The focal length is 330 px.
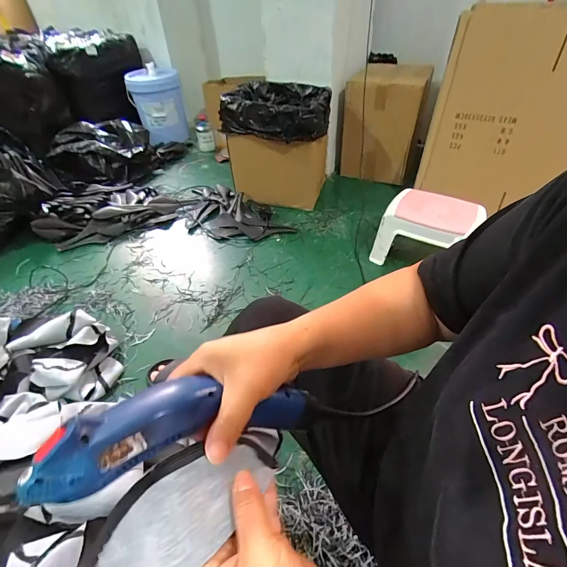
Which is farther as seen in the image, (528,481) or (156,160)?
(156,160)

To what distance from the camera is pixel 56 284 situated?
44.13 inches

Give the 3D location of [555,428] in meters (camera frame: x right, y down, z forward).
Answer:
(0.158, 0.084, 0.189)

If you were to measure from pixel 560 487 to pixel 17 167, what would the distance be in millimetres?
1677

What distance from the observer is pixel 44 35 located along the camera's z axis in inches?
60.69

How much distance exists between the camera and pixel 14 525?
1.834 feet

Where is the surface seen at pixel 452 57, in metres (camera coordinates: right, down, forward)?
(0.605, -0.811, 1.166)

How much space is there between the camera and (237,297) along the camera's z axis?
106.5cm

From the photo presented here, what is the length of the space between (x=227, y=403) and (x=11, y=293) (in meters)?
1.205

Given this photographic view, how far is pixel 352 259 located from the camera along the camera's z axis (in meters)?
1.173

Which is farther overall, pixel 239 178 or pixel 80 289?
pixel 239 178

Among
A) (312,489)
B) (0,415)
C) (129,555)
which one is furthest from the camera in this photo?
(0,415)

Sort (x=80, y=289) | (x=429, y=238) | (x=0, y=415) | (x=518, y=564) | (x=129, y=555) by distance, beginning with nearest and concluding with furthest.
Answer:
(x=518, y=564)
(x=129, y=555)
(x=0, y=415)
(x=429, y=238)
(x=80, y=289)

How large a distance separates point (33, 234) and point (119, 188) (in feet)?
1.329

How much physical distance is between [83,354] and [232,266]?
0.528 metres

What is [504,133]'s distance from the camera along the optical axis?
1.143 meters

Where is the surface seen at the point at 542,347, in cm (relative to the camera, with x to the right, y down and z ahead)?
(16.2, 4.0, 20.3)

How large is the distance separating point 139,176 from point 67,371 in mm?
1143

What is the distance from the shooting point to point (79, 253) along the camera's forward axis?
4.077ft

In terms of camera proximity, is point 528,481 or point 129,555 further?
point 129,555

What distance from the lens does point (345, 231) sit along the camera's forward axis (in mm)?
1295

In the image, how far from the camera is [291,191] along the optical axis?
5.024 feet

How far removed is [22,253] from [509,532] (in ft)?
5.018
